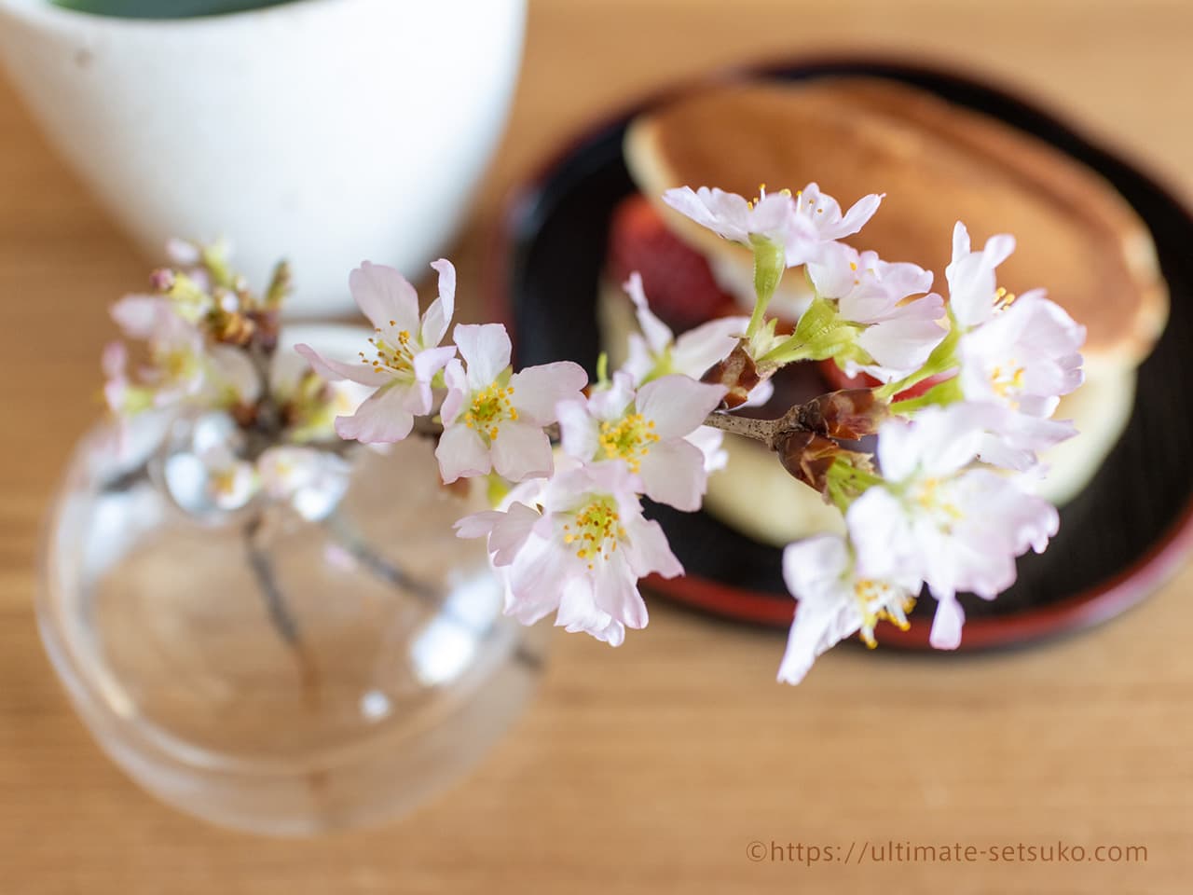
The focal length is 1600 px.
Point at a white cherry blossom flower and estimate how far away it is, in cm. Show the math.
Position in the image: (944, 514)
Edges: (917, 416), (958, 642)
Size in the image = sqrt((958 - 917)^2 + (642 - 416)^2) = 230 px
Actual size: about 2.6 cm
Distance from the camera = focal length * actual size / size in the image = 1600 * 2.6 / 230 = 18.1 cm
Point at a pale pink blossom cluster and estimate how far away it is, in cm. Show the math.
Position in the image: (669, 406)
Edges: (111, 392), (1070, 434)
Size in the image = sqrt((1070 - 111)^2 + (434 - 392)^2) = 960 px
Actual size: about 11.5 cm
Distance from the camera = focal length * actual size / size in the image = 1600 * 11.5 / 960 = 19.2 cm
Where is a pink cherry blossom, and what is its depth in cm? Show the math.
Position in the image: (1012, 353)
Edges: (959, 222), (1034, 463)
Size in the image = sqrt((1034 - 959)^2 + (463 - 222)^2) = 252 px
Actual size: about 3.0 cm
Distance from the camera = focal length * actual size / size in the image = 1600 * 3.0 / 252 = 19.0 cm
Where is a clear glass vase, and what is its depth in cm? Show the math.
Position in the image: (281, 638)
Edges: (45, 580), (527, 695)
Size in the image = sqrt((527 - 45)^2 + (695 - 580)^2) = 496 px
Actual size: about 9.0 cm
Distance from the camera = focal length * actual size / size in the image = 1600 * 9.0 / 496 = 29.0 cm
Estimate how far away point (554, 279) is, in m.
0.369
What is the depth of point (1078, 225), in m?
0.339
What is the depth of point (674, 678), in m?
0.312
